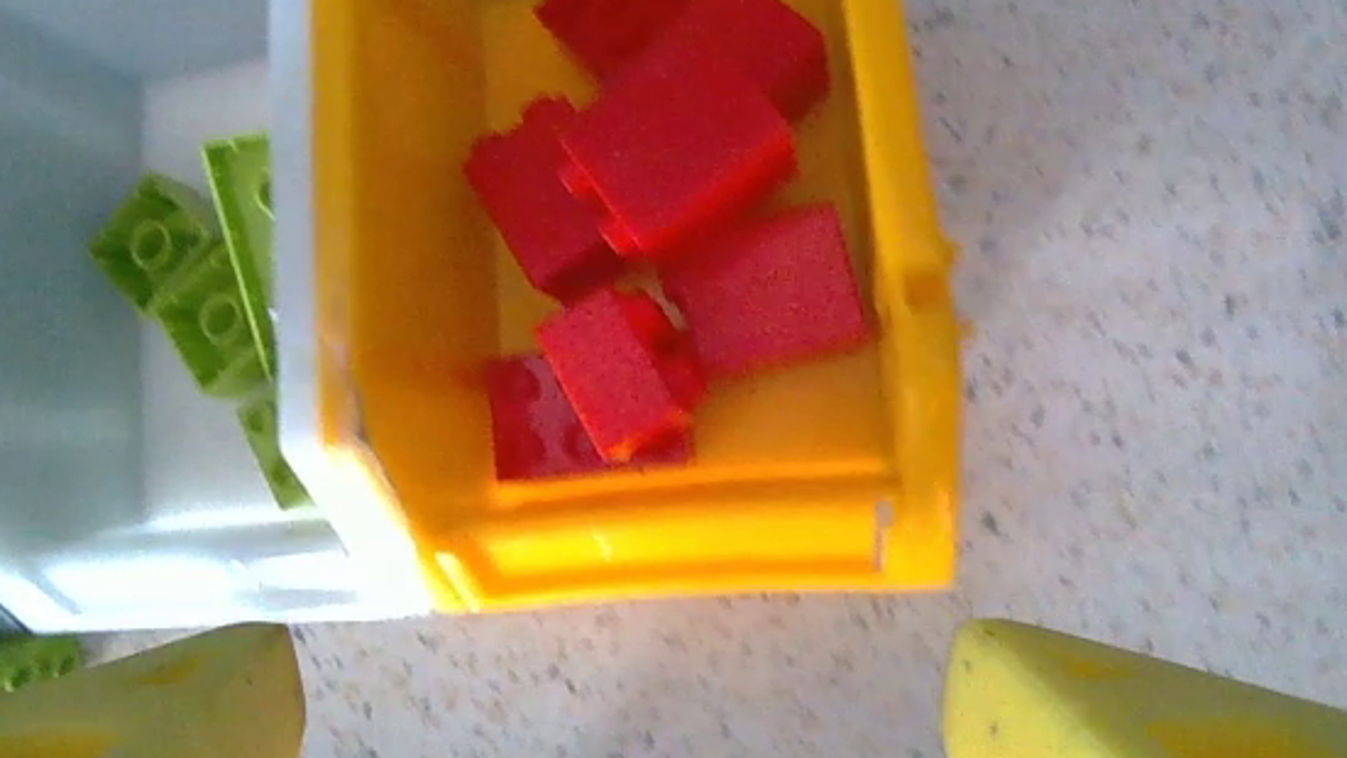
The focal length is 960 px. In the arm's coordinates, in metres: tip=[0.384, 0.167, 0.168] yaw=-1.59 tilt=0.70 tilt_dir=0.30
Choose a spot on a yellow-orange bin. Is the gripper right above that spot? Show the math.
Yellow-orange bin: at (908, 257)
Going straight down, the gripper lands at: (761, 579)
Offset right in the picture ≈ 0.033 m
Offset up in the picture ≈ 0.059 m
Picture right, in the arm's axes = (cos(yaw), sin(yaw)) = (cos(-1.59), sin(-1.59)) = (-0.019, -1.000)
Picture up, in the arm's axes = (-sin(yaw), cos(yaw)) = (1.000, -0.019)
Move = offset right × picture right + offset up × picture up = 0.033 × (-0.019, -1.000) + 0.059 × (1.000, -0.019) = (0.058, -0.034) m
Target = tip + move = (0.384, 0.167) + (0.058, -0.034) = (0.442, 0.133) m
Length of the move = √(0.058² + (-0.034)²) = 0.067 m
Lined up (within 0.02 m)? 0.067 ≥ 0.02, so no
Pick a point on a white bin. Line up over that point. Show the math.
White bin: at (40, 37)
Going straight down, the gripper lands at: (761, 579)
Offset right in the picture ≈ -0.196 m
Offset up in the picture ≈ 0.149 m
Picture right, in the arm's axes = (cos(yaw), sin(yaw)) = (cos(-1.59), sin(-1.59)) = (-0.019, -1.000)
Picture up, in the arm's axes = (-sin(yaw), cos(yaw)) = (1.000, -0.019)
Move = offset right × picture right + offset up × picture up = -0.196 × (-0.019, -1.000) + 0.149 × (1.000, -0.019) = (0.153, 0.193) m
Target = tip + move = (0.384, 0.167) + (0.153, 0.193) = (0.537, 0.360) m
Length of the move = √(0.153² + 0.193²) = 0.246 m
Lined up before moving (within 0.02 m)? 0.246 ≥ 0.02, so no
